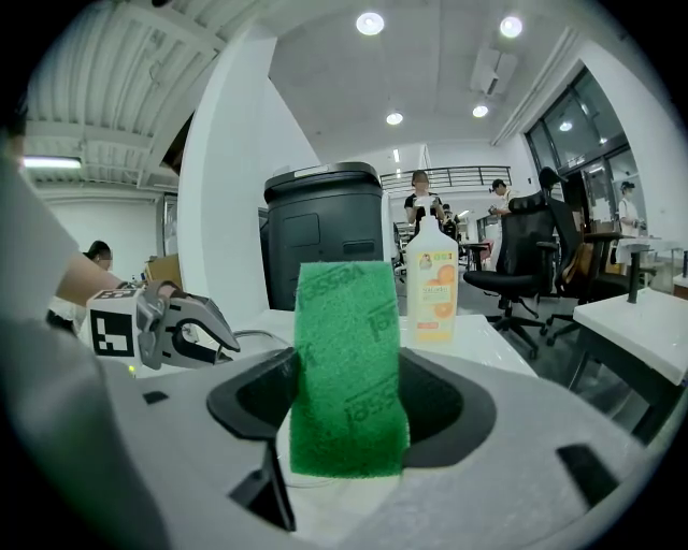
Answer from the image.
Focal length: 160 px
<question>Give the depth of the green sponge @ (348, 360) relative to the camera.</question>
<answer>roughly 9.0cm</answer>
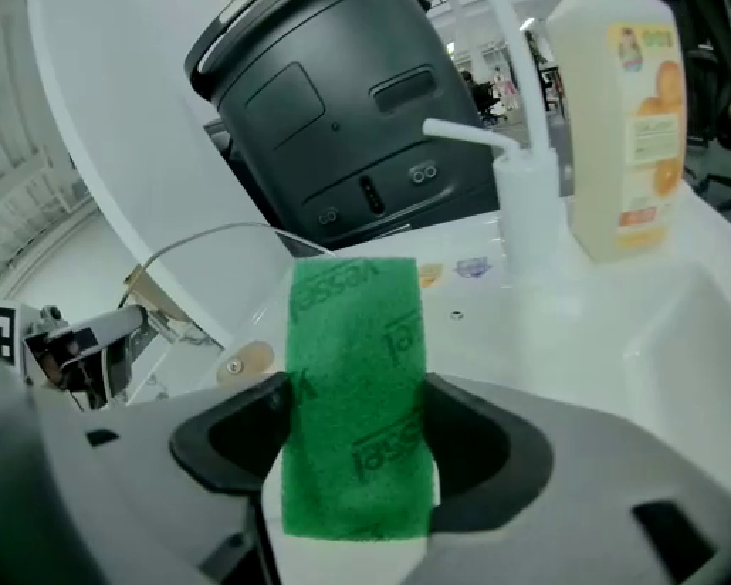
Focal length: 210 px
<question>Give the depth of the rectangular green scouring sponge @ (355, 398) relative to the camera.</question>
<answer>roughly 10.5cm</answer>
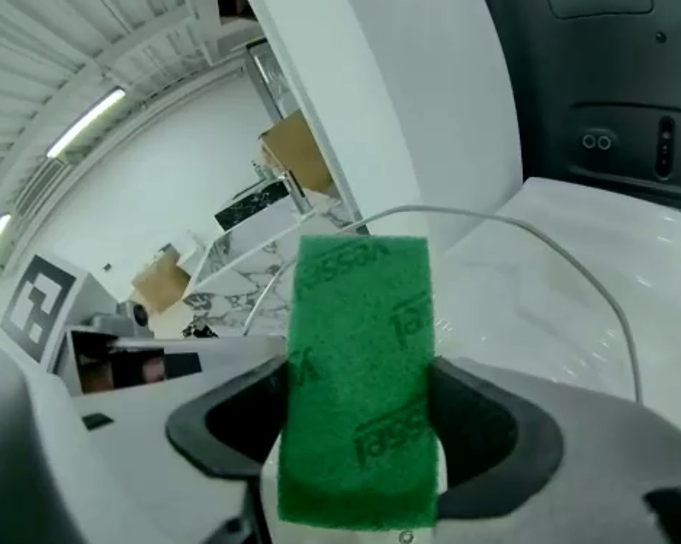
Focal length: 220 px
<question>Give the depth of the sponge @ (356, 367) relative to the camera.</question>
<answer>roughly 10.5cm</answer>
